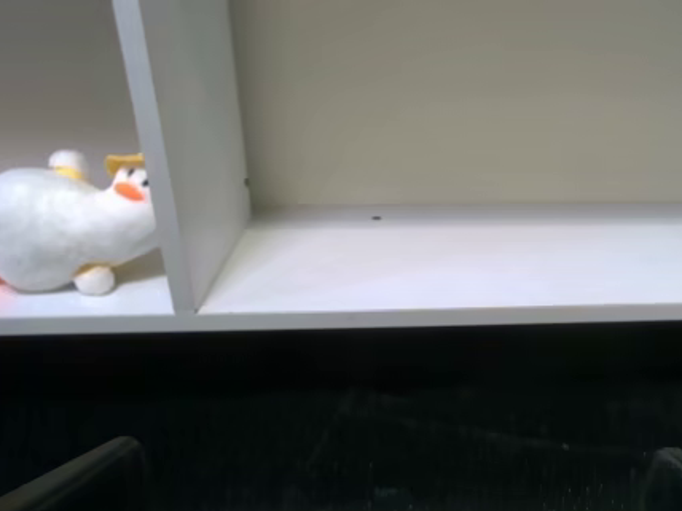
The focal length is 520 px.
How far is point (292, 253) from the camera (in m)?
0.397
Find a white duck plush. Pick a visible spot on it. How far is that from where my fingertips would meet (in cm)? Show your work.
Where the fingertips would meet: at (398, 451), depth ≈ 9.9 cm
White duck plush: at (58, 228), depth ≈ 30.6 cm
Forward = object depth − fingertip depth = 30.6 − 9.9 = 20.7 cm
Right of the fingertips ≈ -20.1 cm
Down from the fingertips ≈ -6.8 cm
Straight-line distance = √(forward² + right² + down²) = √(20.7² + (-20.1)² + (-6.8)²) = 29.6 cm
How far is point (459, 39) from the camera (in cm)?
41.9
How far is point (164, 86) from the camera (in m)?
0.278
